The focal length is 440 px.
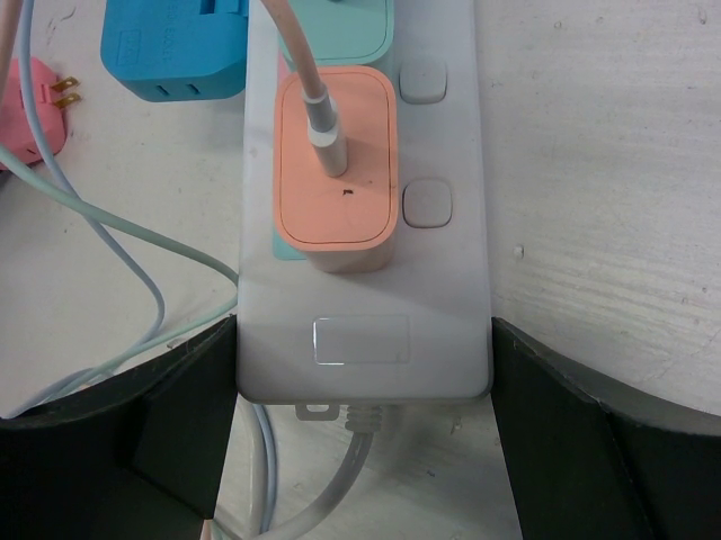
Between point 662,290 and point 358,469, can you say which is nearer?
point 662,290

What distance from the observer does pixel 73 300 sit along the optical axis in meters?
0.259

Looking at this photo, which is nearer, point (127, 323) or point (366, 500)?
point (366, 500)

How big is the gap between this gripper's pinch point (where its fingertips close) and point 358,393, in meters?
0.025

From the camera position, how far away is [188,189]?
0.231m

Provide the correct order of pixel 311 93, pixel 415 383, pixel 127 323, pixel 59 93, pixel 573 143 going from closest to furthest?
pixel 311 93, pixel 415 383, pixel 573 143, pixel 127 323, pixel 59 93

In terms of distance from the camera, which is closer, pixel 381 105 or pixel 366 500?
pixel 381 105

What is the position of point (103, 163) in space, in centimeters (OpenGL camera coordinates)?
(-16.0, 6.8, -26.3)

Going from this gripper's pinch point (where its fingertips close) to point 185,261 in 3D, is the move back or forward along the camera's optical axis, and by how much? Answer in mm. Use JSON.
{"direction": "forward", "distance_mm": 75}

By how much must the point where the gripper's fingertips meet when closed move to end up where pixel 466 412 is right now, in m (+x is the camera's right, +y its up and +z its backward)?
(0.036, -0.030, -0.008)

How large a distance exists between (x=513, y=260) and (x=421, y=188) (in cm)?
4.7

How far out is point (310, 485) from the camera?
0.590 feet

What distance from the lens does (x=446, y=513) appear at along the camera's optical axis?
0.156 m

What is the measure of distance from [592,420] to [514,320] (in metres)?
0.079

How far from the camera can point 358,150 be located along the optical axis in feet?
0.334

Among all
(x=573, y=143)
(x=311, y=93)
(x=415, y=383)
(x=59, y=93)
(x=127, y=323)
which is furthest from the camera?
(x=59, y=93)

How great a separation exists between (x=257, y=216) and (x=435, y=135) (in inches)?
2.40

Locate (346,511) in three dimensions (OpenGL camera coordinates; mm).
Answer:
(-9, -92, -172)

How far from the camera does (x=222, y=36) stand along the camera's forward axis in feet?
0.523

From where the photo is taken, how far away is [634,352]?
0.455 feet

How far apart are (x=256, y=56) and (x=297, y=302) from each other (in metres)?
0.085

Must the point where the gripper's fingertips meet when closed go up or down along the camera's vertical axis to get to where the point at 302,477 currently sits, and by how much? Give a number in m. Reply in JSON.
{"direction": "down", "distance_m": 0.065}

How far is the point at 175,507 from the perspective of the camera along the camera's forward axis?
0.095 metres

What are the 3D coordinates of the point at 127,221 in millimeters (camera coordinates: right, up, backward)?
(-135, 31, -245)

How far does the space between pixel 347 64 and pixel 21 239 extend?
28.2 cm

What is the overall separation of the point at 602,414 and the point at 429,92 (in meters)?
0.105

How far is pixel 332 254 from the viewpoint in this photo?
0.346ft
